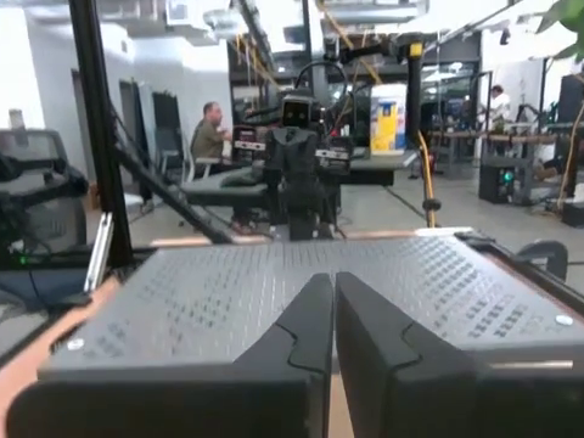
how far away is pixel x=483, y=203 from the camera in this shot 4.50 meters
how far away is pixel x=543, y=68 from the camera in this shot 4.67 meters
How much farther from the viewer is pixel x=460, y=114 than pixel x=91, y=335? 5.04 meters
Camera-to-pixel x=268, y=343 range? 0.07 meters
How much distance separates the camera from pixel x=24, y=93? 4.45 meters
